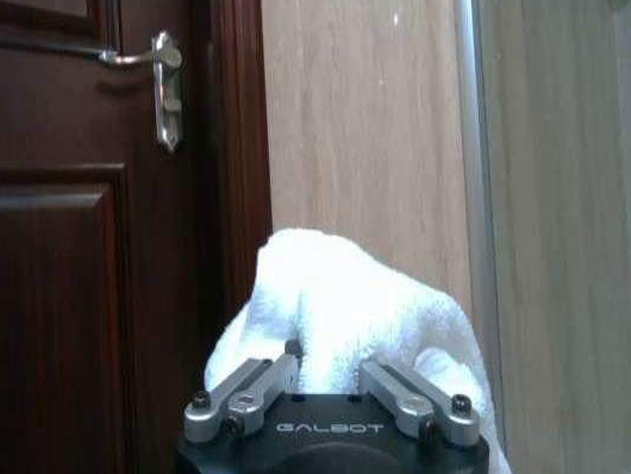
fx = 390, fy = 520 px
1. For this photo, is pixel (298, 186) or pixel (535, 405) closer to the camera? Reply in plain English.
Pixel (298, 186), by the look of it.
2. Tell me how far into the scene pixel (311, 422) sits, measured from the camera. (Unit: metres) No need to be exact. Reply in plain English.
Estimated at 0.14 metres.
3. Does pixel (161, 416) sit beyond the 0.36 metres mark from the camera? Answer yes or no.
Yes
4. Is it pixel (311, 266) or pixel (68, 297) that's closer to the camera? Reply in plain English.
I'd say pixel (311, 266).
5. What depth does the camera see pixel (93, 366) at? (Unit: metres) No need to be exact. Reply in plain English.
Looks like 0.59 metres.
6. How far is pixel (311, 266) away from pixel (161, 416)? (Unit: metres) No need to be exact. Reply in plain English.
roughly 0.53 metres
